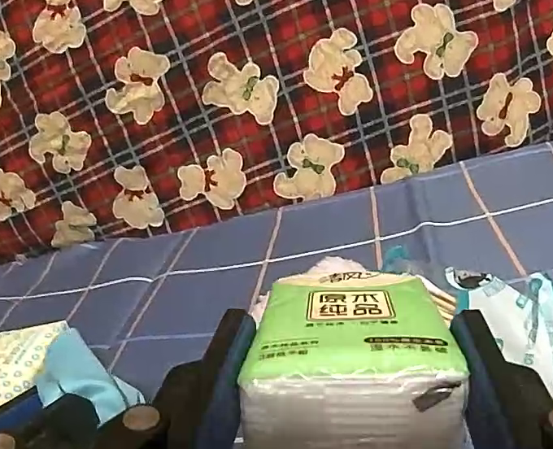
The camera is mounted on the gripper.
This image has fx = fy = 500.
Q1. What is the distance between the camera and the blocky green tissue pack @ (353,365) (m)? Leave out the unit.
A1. 0.098

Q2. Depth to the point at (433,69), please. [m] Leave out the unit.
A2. 0.420

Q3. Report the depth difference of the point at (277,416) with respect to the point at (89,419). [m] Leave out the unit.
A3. -0.054

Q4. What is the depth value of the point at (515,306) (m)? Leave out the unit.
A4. 0.202

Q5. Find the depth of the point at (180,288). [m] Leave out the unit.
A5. 0.390

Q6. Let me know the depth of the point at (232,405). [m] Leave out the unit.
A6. 0.097

